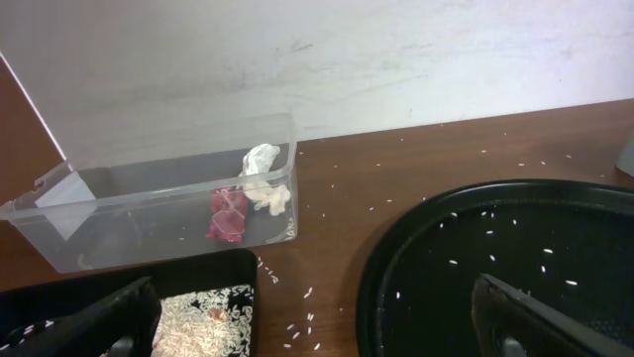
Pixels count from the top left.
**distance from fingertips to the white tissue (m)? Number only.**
0.240

